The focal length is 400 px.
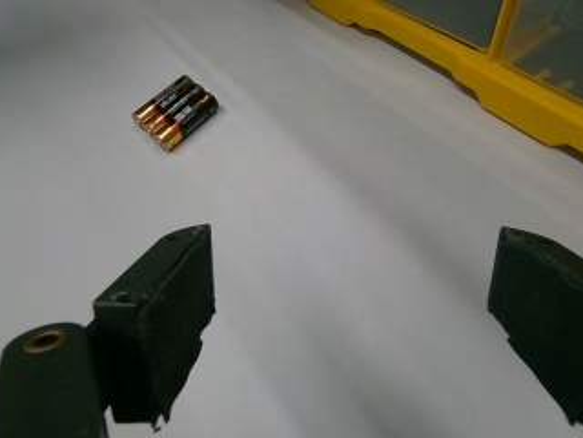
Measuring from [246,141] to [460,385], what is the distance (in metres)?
0.19

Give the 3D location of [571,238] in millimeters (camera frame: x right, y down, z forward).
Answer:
(140, 10, 190)

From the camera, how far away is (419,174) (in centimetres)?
22.7

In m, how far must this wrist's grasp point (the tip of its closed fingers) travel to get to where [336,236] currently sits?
0.10

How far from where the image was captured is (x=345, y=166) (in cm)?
23.8

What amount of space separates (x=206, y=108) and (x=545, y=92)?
210mm

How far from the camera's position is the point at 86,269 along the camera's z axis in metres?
0.22

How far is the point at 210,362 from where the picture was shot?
0.18 metres

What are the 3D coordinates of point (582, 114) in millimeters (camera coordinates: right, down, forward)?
(159, -57, 207)

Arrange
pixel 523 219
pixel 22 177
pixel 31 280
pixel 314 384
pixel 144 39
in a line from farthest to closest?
pixel 144 39, pixel 22 177, pixel 31 280, pixel 523 219, pixel 314 384

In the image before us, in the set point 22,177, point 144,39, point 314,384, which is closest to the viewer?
point 314,384

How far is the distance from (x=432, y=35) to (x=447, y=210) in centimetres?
13.4

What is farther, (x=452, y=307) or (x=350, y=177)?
(x=350, y=177)

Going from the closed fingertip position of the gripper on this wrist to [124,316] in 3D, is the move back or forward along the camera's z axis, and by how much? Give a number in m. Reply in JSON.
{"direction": "back", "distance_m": 0.045}

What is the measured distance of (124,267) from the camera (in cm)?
21.8

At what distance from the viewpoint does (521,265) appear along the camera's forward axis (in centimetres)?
8.6

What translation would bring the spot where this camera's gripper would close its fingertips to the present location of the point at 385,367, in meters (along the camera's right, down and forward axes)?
(0.026, 0.055, 0.057)

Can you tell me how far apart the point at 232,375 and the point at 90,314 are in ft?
0.27

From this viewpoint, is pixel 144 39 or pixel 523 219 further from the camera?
pixel 144 39

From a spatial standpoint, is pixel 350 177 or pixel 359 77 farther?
pixel 359 77

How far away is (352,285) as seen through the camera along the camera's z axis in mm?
192

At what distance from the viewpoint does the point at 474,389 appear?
0.517 ft

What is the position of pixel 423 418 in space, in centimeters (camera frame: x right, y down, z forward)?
(5.3, 8.0, 15.4)

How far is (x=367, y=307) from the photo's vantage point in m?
0.18

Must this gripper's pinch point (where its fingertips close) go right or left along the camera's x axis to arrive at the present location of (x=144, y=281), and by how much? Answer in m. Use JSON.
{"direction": "left", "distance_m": 0.041}

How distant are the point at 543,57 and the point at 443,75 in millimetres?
70

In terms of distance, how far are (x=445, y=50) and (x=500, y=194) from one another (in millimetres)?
110
